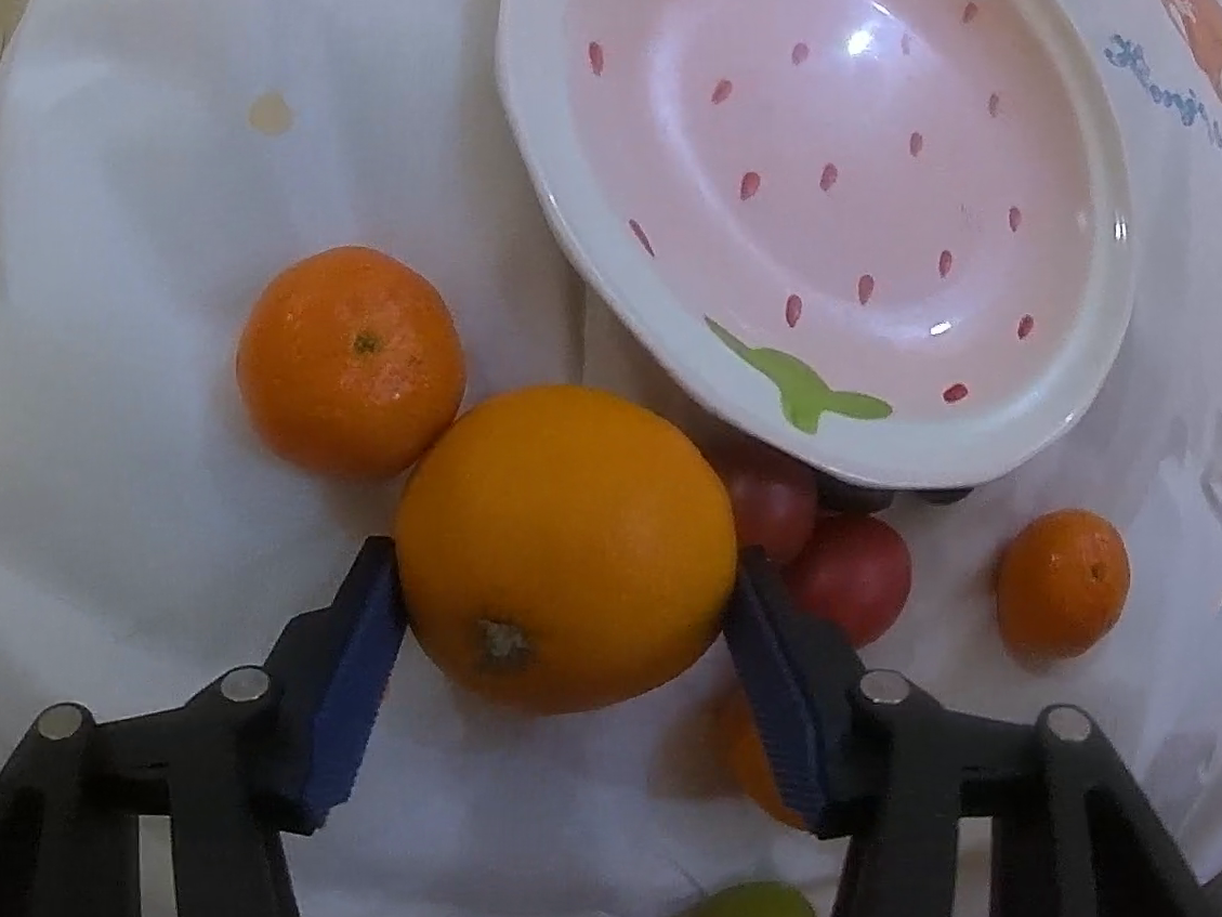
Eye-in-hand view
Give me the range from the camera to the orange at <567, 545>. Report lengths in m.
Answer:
0.096 m
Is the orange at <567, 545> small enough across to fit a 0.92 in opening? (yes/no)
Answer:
No
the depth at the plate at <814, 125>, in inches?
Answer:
6.5 in
